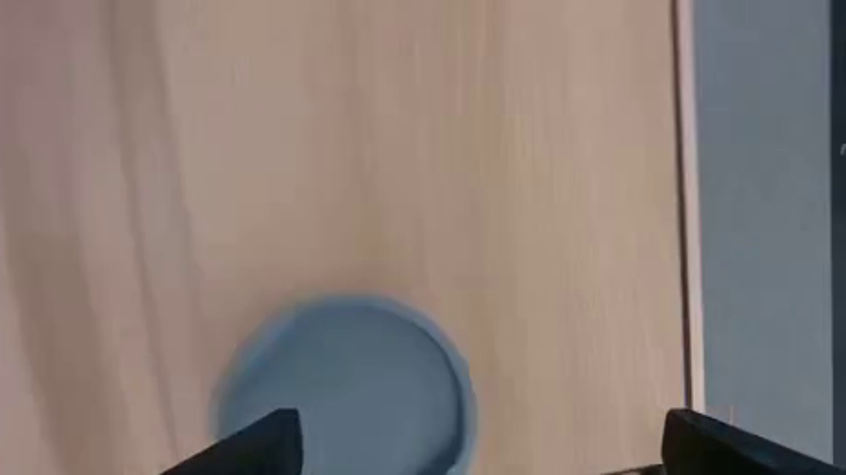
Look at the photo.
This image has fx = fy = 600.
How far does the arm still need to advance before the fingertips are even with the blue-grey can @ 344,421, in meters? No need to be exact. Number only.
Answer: 0.03
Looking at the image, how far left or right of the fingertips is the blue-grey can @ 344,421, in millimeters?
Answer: left by 33
